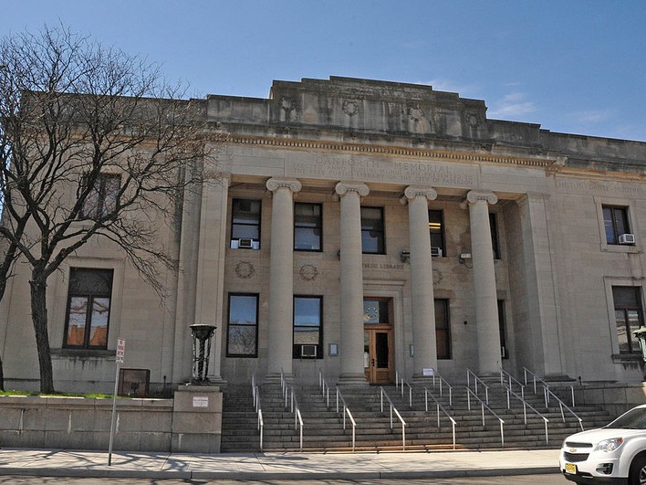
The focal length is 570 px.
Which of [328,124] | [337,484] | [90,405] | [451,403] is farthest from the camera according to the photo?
[328,124]

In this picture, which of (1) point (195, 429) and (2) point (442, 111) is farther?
(2) point (442, 111)

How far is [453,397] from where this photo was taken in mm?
21024

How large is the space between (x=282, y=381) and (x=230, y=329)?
418 cm

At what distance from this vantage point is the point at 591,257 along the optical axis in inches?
1023

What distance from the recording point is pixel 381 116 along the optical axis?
24961mm

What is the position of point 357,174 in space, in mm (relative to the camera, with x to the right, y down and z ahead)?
(1427, -2822, 24007)

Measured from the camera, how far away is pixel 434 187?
24665mm

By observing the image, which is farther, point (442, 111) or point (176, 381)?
point (442, 111)

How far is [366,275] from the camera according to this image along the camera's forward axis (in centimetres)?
2495

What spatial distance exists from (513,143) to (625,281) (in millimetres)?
8013

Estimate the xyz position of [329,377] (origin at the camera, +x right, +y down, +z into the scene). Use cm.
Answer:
(28, 550, 2340)

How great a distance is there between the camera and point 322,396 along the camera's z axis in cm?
2014

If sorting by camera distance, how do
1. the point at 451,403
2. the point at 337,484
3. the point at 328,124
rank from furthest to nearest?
1. the point at 328,124
2. the point at 451,403
3. the point at 337,484

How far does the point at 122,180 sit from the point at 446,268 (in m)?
14.5

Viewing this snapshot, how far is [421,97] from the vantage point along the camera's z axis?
84.2 feet

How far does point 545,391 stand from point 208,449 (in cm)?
1262

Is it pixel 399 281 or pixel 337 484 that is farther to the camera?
pixel 399 281

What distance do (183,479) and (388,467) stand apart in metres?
4.61

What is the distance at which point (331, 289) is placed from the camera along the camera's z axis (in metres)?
24.6

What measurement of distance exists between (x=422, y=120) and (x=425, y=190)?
3295mm

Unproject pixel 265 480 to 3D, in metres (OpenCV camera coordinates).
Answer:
(-1.18, 4.91, 11.83)

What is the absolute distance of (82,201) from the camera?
17.7m
